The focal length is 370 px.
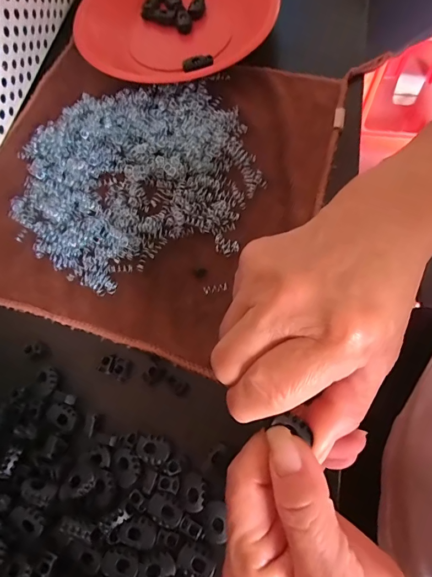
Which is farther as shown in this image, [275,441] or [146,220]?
[146,220]

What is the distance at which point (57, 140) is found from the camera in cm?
32.5

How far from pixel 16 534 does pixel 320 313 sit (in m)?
0.220

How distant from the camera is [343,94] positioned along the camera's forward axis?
1.051ft

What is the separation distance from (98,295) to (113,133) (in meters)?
0.146

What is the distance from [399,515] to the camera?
31.4 cm

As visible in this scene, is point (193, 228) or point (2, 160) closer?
point (193, 228)

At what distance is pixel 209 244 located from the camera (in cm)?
28.6

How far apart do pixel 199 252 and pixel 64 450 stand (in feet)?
0.534

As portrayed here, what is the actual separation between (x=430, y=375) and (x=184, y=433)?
249mm

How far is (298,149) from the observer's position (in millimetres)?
311

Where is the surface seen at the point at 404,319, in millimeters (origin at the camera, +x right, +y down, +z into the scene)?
(83, 13, 164)

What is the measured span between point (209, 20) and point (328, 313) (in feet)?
1.219

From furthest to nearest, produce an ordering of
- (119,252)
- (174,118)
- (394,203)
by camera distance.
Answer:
(174,118)
(119,252)
(394,203)

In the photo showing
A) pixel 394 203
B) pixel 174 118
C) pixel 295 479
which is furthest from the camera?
pixel 174 118

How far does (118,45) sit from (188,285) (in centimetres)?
25.9

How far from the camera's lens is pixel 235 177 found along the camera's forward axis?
0.997ft

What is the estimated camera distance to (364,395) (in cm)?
17.0

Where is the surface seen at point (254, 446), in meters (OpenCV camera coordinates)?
(0.018, 0.074, 0.175)

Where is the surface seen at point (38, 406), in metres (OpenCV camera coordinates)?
(-0.122, 0.081, 0.256)

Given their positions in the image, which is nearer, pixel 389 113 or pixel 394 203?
pixel 394 203

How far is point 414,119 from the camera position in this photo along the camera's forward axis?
1.252 meters

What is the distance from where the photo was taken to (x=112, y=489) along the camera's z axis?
0.229 metres
